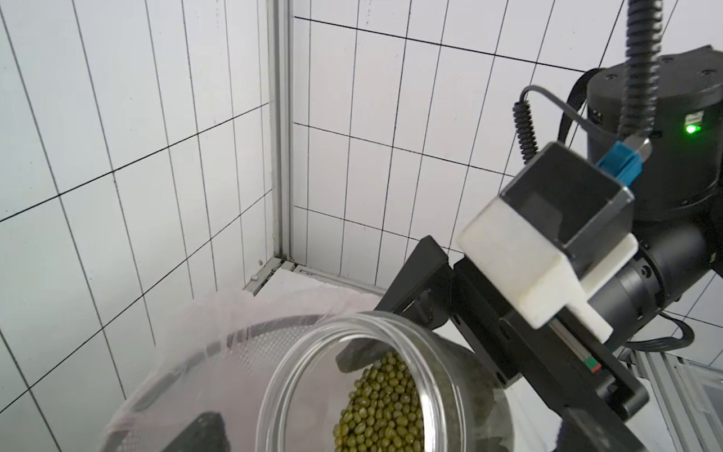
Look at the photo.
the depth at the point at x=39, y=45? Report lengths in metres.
That's 0.321 m.
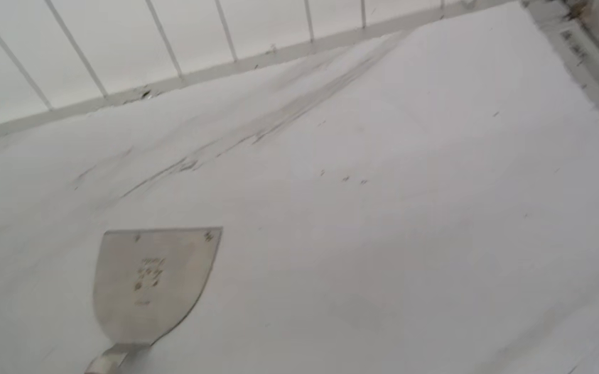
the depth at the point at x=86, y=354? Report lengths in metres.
That's 0.309 m.
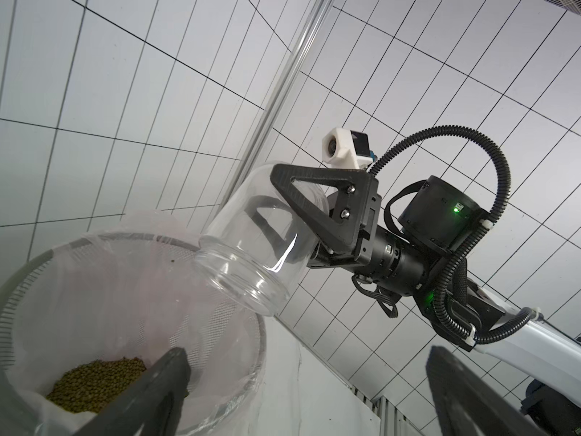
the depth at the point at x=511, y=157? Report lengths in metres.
That's 0.509 m.
